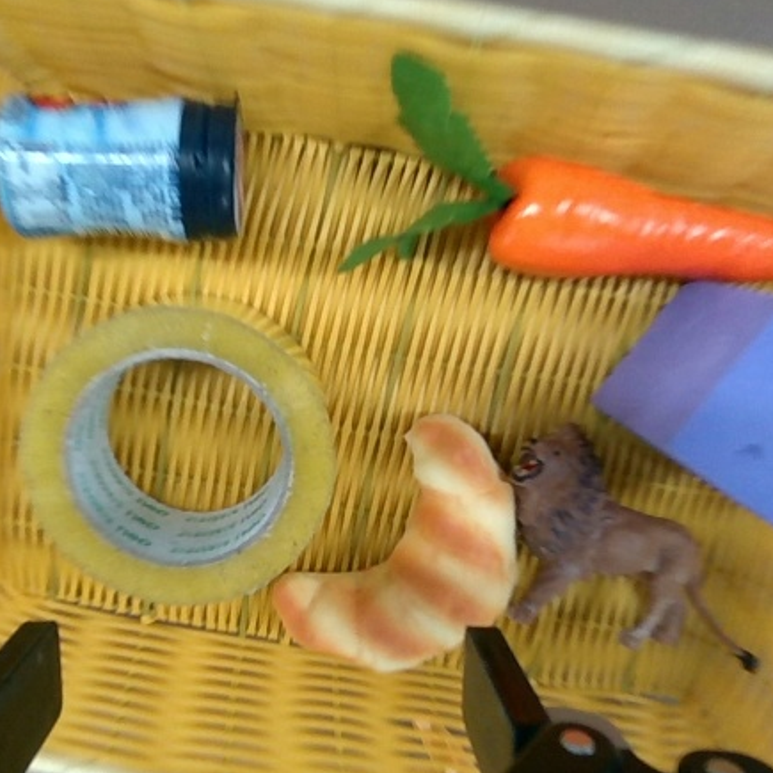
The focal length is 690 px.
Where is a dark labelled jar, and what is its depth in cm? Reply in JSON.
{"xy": [112, 166], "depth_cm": 22.2}
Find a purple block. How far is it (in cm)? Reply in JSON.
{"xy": [745, 398], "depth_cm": 22.3}
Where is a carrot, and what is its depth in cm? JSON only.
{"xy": [647, 230], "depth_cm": 24.0}
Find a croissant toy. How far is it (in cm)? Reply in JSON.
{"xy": [427, 558], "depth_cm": 27.3}
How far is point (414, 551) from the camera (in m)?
0.277
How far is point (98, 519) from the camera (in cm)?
25.4
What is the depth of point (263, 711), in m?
0.285
